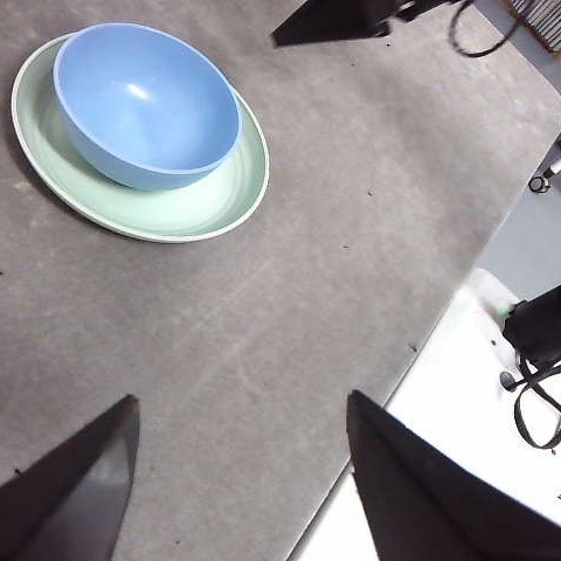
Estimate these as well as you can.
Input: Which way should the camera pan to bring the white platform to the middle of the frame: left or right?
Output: right
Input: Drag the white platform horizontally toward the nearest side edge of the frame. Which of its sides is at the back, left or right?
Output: left
